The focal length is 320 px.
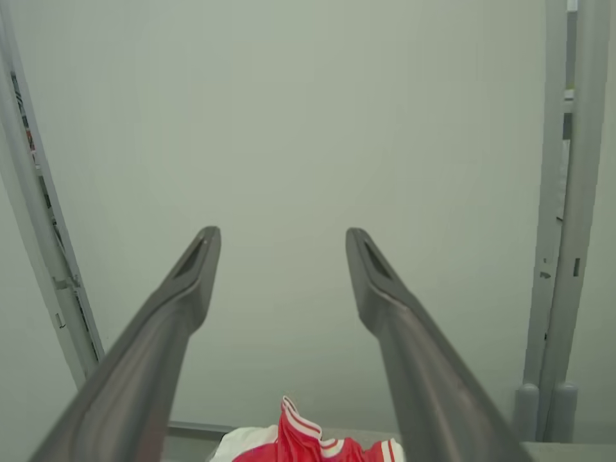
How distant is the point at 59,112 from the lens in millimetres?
568

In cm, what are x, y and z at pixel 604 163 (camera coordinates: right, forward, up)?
(46.0, 51.4, 10.6)

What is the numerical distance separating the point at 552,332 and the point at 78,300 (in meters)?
0.987

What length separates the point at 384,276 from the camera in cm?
8.9

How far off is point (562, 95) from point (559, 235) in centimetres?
22.4

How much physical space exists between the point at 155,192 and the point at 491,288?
66.0 cm

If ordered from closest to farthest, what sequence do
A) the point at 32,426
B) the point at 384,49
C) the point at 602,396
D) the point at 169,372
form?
the point at 169,372
the point at 384,49
the point at 32,426
the point at 602,396

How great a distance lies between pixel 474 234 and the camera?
57.0 centimetres

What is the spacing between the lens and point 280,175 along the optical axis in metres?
0.568

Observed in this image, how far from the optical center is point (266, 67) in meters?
0.511

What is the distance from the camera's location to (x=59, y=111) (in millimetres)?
567

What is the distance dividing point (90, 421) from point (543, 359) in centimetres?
78.3

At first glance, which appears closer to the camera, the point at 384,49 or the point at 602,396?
the point at 384,49

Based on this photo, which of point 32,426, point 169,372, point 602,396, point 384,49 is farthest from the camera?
point 602,396

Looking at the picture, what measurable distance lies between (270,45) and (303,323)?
0.527m

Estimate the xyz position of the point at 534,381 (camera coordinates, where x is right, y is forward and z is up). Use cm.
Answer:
(43.8, 64.5, -29.1)

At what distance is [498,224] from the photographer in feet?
1.837

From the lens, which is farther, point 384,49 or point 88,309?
point 88,309

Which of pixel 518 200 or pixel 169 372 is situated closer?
pixel 169 372

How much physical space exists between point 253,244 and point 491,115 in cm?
45.9

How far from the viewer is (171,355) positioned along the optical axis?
0.066 metres

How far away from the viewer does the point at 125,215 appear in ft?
2.056

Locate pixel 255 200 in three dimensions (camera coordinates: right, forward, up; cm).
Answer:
(-9.9, 58.8, 5.9)
